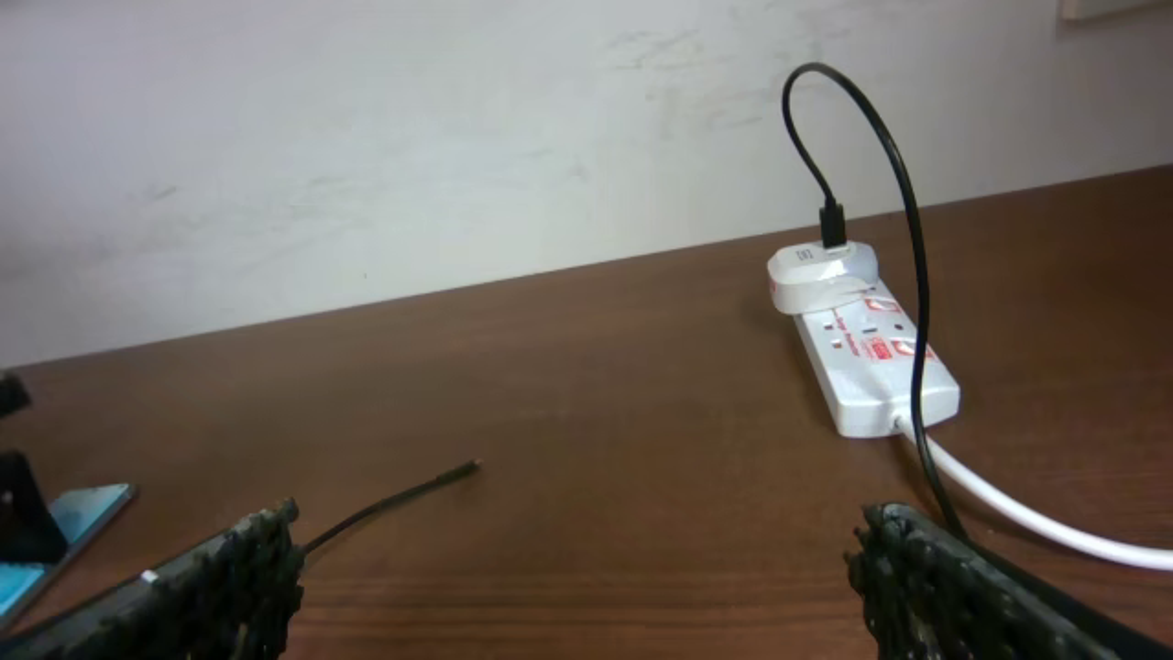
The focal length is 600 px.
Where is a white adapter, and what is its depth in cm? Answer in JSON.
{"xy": [820, 277], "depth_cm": 39.4}
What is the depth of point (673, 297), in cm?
52.9
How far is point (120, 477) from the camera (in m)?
0.485
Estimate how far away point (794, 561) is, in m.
0.276
